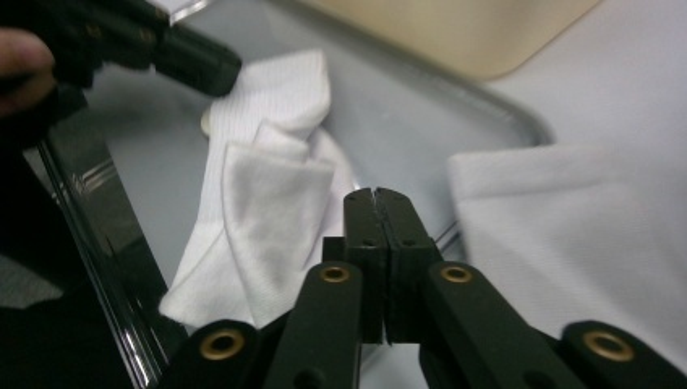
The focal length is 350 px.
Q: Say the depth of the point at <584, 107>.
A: 6.6 inches
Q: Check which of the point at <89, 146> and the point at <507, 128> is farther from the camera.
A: The point at <89, 146>
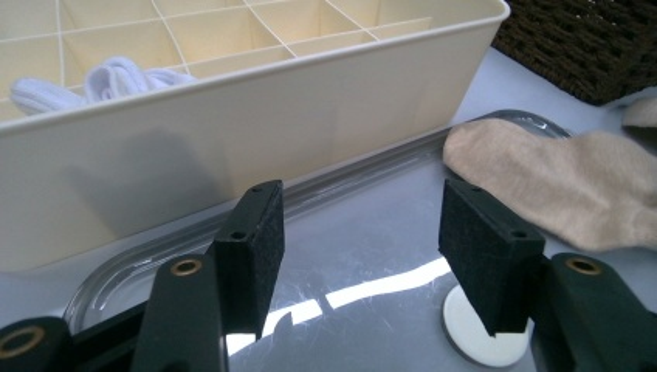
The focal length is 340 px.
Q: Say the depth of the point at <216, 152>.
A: 5.8 inches
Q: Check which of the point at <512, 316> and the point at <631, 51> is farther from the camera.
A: The point at <631, 51>
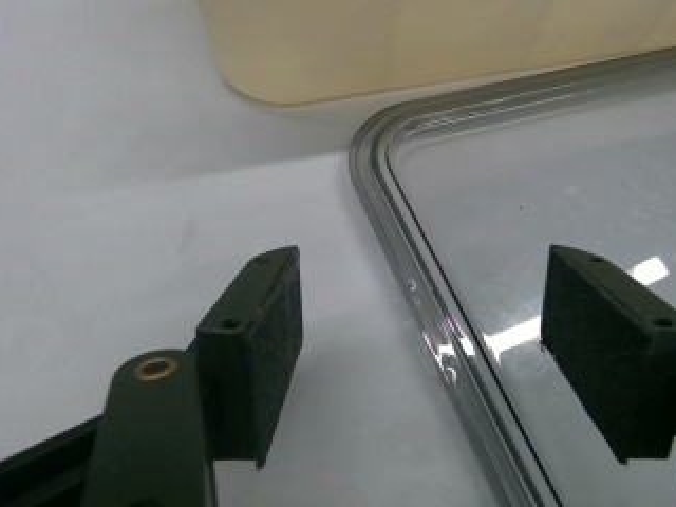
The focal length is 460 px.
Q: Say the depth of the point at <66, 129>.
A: 6.2 inches
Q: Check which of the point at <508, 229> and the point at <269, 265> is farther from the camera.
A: The point at <508, 229>
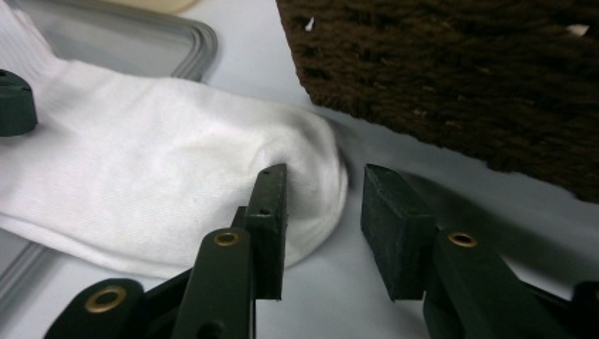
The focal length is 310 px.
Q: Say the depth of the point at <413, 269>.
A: 2.7 inches
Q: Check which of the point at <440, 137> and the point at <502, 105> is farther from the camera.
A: The point at <440, 137>
